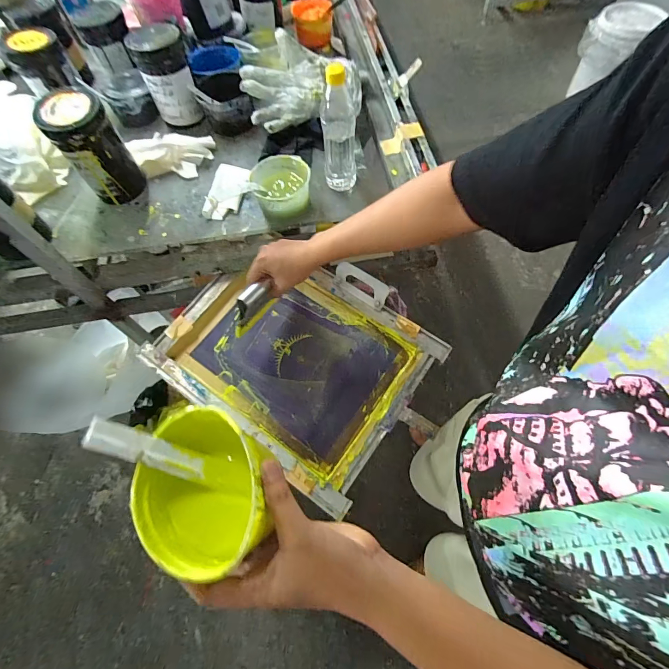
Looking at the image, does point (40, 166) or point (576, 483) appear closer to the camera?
point (576, 483)

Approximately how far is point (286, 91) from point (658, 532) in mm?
939

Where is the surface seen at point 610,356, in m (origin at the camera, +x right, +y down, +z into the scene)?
(0.193, 0.016, 0.250)

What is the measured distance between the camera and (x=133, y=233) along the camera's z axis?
72.6 cm

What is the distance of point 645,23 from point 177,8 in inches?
86.41

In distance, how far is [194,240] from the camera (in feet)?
2.311

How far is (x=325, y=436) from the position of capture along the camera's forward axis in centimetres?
67.3

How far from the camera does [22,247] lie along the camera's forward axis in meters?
0.606

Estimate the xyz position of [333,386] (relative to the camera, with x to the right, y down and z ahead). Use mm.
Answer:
(-2, 103, 703)

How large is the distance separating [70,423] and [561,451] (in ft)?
4.389

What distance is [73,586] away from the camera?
1.208 meters

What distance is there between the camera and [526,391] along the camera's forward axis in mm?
339

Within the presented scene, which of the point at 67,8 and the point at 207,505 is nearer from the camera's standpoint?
the point at 207,505

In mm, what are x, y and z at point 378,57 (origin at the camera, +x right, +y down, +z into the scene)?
(112, -710, 919)

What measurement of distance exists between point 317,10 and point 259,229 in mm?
778

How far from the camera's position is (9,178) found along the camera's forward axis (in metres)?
0.799

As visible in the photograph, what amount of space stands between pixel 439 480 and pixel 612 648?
1.266 ft

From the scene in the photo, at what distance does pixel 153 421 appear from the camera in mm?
1062

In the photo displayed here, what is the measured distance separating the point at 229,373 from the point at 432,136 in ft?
6.574

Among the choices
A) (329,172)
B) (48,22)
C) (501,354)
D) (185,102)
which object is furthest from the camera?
(501,354)

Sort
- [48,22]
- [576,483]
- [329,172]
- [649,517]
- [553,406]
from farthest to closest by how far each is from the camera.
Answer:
1. [48,22]
2. [329,172]
3. [553,406]
4. [576,483]
5. [649,517]

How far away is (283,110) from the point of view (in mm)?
802

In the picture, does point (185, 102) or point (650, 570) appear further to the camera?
point (185, 102)
